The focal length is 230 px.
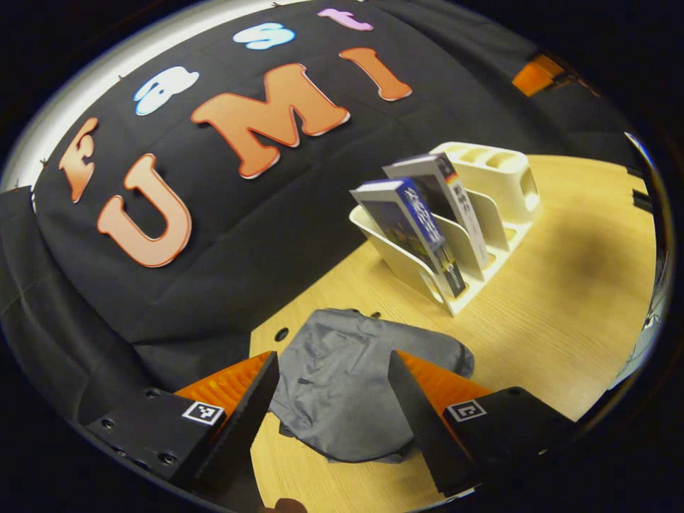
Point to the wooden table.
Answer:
[557, 300]

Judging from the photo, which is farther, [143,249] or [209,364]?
[209,364]

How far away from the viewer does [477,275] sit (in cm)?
36.1

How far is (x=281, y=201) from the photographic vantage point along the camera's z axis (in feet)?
1.973

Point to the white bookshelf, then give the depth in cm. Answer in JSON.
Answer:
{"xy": [486, 214], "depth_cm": 35.3}

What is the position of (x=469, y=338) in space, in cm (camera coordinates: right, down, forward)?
(19.8, 14.1, 29.0)

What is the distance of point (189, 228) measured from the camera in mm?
525

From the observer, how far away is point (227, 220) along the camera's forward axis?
56.6cm

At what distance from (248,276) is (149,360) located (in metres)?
0.603

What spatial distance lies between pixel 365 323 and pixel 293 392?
20.9cm

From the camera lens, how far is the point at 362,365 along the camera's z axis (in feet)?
1.131

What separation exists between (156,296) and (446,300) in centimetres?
80.0

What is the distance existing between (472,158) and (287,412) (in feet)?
2.438

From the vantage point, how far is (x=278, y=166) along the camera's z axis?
0.546 meters

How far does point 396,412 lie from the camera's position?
0.241m

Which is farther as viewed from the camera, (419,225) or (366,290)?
(366,290)

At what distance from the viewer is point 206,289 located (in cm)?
61.5

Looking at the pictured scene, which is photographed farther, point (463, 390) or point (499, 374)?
point (499, 374)

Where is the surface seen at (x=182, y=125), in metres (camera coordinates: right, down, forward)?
(-0.405, -0.394, 0.384)
